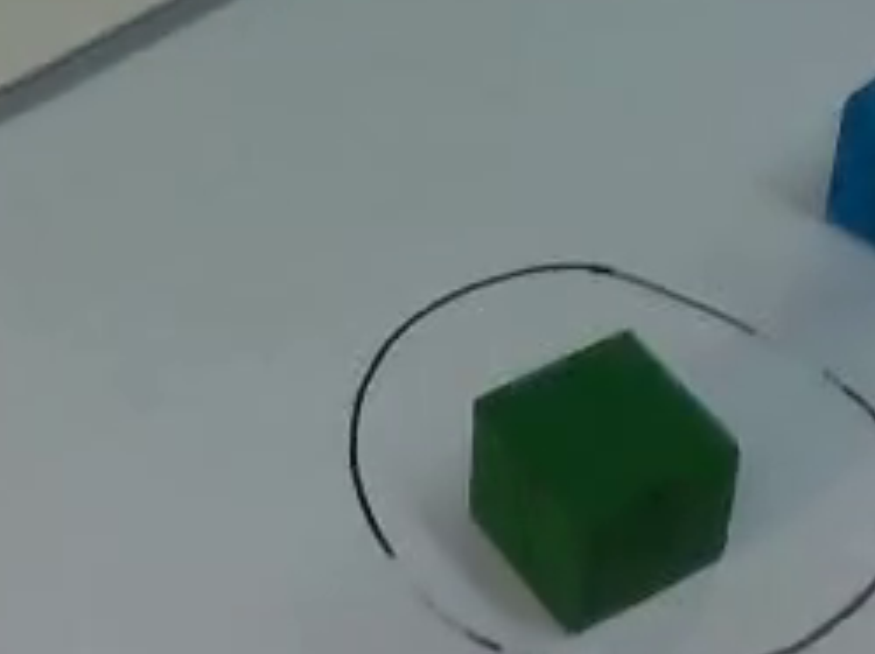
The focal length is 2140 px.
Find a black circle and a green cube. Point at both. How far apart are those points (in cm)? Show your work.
Black circle: at (540, 271), depth ≈ 66.0 cm
Green cube: at (603, 491), depth ≈ 53.0 cm
Gap in the image plane ≈ 4.7 cm
Depth gap = 66.0 − 53.0 = 13.0 cm
Distance = √(gap in the image plane² + depth gap²) = √(4.7² + 13.0²) = 13.8 cm
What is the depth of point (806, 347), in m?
0.631
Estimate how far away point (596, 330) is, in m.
0.639
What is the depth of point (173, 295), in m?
0.659
